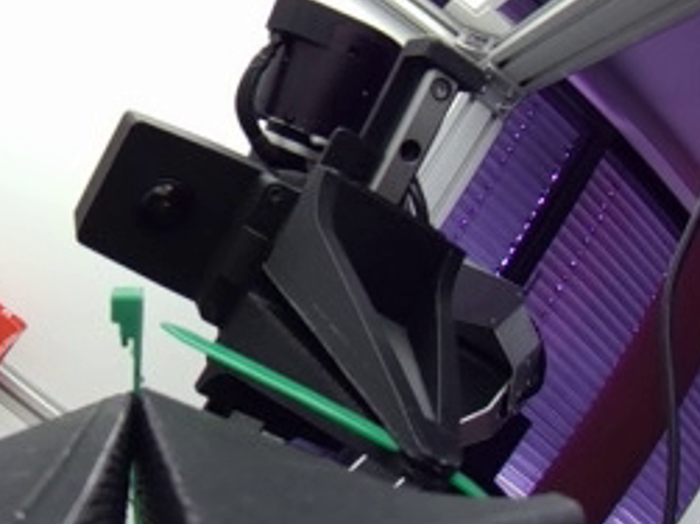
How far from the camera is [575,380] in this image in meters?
2.818

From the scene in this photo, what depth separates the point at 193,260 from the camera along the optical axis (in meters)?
0.189

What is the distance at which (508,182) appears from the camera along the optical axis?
2.772 metres

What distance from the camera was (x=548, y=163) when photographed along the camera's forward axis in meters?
2.827

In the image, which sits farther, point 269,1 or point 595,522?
point 595,522

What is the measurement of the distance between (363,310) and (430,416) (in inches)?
1.04

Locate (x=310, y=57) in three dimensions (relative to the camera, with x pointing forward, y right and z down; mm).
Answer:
(239, -12, -79)

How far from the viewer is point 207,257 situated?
0.191 metres

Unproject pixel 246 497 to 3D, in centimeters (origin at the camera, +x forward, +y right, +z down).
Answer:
(5.5, -0.8, 2.2)

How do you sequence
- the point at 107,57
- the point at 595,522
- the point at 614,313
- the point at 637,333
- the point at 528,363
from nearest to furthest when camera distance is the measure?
the point at 528,363 → the point at 107,57 → the point at 595,522 → the point at 637,333 → the point at 614,313

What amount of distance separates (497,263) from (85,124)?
7.359 feet

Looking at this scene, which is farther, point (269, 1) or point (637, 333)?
point (637, 333)

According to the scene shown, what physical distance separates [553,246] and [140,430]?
9.396ft

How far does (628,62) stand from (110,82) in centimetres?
236.7

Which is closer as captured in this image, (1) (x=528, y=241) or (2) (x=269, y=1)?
(2) (x=269, y=1)

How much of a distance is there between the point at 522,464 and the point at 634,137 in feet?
4.986

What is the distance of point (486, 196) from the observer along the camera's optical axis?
2746mm

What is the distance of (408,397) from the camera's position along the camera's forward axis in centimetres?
11.6

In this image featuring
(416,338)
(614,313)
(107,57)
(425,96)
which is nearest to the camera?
(416,338)

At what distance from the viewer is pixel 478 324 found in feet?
1.539

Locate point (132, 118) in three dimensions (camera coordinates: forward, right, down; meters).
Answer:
(0.175, -0.063, -0.043)

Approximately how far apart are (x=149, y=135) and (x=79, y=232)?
36mm

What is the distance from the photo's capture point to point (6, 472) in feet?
0.177
